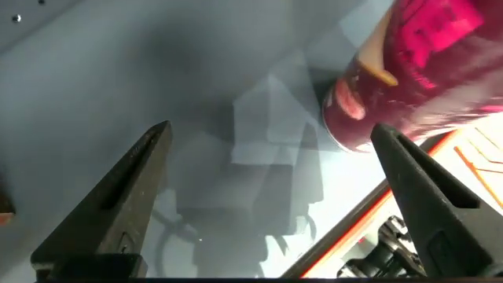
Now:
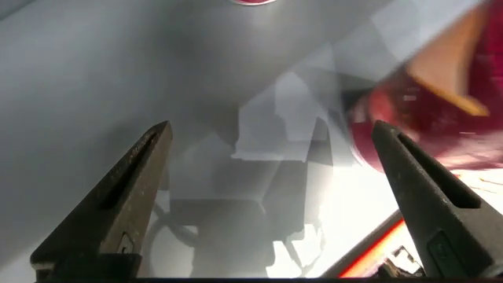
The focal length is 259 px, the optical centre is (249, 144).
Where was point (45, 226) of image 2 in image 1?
hidden
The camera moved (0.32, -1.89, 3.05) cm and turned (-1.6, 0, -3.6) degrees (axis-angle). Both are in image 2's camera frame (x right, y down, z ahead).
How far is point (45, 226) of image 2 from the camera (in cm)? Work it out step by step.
Match in image 1: hidden, so can't triangulate
Estimated depth ≈ 15.6 cm
